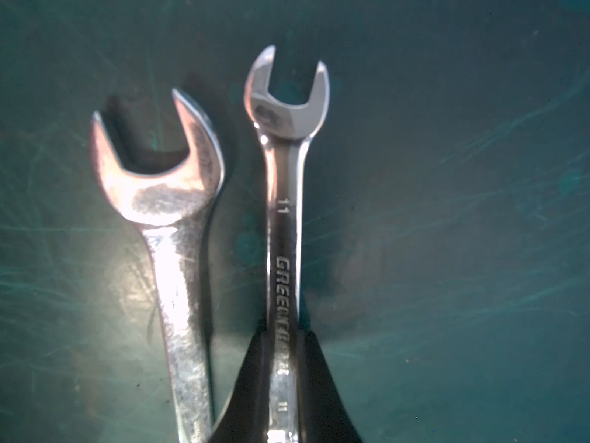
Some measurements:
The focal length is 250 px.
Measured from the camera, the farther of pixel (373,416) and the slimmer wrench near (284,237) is pixel (373,416).
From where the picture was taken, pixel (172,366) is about 8.7 cm away.
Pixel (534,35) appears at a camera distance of 7.4 cm.
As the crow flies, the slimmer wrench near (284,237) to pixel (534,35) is 8.6 cm.
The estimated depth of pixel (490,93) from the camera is 7.7 cm.
